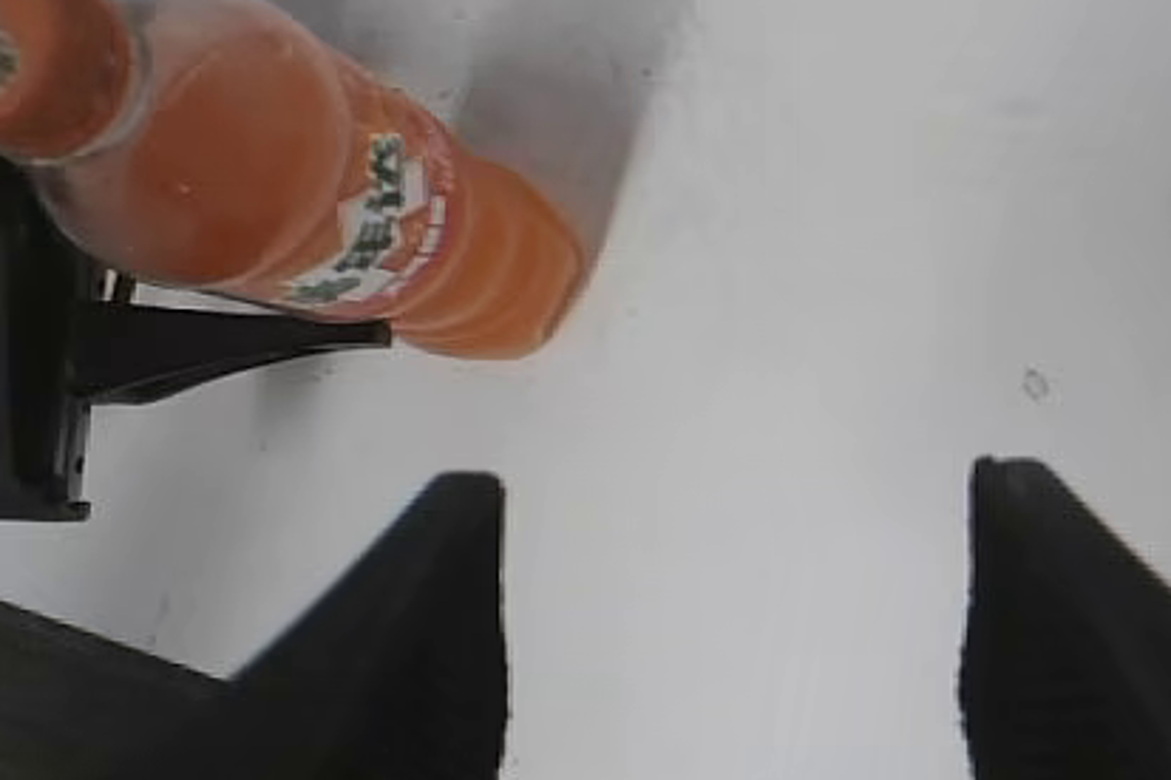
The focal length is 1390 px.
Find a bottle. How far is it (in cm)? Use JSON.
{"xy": [199, 140], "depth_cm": 25.3}
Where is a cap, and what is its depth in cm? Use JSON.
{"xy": [12, 52], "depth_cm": 21.9}
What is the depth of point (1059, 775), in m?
0.093
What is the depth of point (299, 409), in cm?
46.7
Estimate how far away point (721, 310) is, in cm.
44.4
